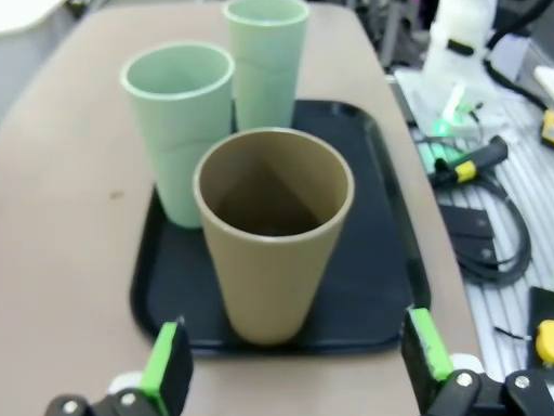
Tell me the distance from the camera to the spot at column 27, row 94. (Unit: mm) -> 494
depth from camera for the spot at column 462, row 81
(Unit: mm) -> 707
Verify: the spot at column 537, row 210 has smaller depth from the camera than the spot at column 8, row 235. (Y/N) -> N.
How much distance separates the camera from the spot at column 450, row 322, in mm? -> 331
